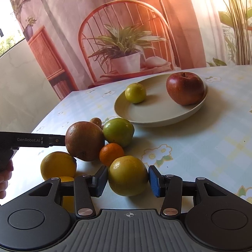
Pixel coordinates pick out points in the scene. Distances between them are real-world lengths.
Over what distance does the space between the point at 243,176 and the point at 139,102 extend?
249 mm

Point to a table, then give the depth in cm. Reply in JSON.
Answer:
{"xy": [232, 136], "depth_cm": 16.8}

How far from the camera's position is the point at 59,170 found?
0.625ft

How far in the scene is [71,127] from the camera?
0.716ft

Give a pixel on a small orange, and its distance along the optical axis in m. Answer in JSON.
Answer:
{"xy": [111, 154], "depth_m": 0.193}

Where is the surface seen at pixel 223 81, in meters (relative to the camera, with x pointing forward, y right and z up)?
(0.286, 0.237, 0.114)

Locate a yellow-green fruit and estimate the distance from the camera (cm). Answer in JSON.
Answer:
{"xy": [128, 175], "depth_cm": 11.7}

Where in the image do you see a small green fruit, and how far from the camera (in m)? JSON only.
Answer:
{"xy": [135, 93], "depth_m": 0.305}

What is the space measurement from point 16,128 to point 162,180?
1.194m

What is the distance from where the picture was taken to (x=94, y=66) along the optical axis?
0.644 m

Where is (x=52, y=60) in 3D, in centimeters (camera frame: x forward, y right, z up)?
(66.0, -40.1, 36.5)

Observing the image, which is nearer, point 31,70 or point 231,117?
point 231,117

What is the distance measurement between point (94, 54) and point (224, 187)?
0.666m

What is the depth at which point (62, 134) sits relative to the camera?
0.357 metres

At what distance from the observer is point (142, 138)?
0.237m

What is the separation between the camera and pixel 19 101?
85.9 centimetres

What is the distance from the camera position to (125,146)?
0.225m

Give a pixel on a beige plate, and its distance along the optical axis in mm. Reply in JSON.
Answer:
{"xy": [154, 114], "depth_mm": 268}

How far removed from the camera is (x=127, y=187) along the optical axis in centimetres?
11.7

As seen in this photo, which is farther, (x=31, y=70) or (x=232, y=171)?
(x=31, y=70)

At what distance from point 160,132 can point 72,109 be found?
0.346m

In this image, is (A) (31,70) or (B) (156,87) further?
(A) (31,70)

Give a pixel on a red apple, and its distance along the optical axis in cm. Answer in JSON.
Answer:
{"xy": [185, 88], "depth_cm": 21.7}
